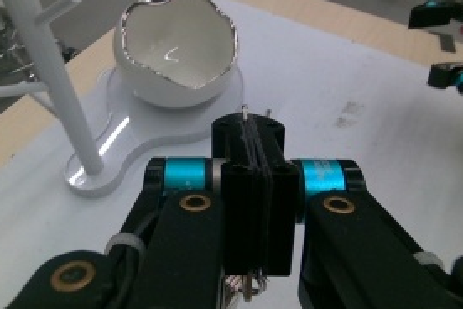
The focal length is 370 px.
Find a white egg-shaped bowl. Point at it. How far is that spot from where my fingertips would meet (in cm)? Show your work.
Where the fingertips would meet: at (240, 151), depth ≈ 11.4 cm
White egg-shaped bowl: at (180, 51), depth ≈ 44.0 cm
Ahead = object depth - fingertip depth = 44.0 - 11.4 = 32.6 cm
Right of the fingertips ≈ -4.5 cm
Down from the fingertips ≈ -10.0 cm
Straight-line distance = √(ahead² + right² + down²) = √(32.6² + (-4.5)² + (-10.0)²) = 34.4 cm
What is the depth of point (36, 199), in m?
0.359
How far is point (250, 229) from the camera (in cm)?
8.5
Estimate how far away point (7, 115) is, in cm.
45.5
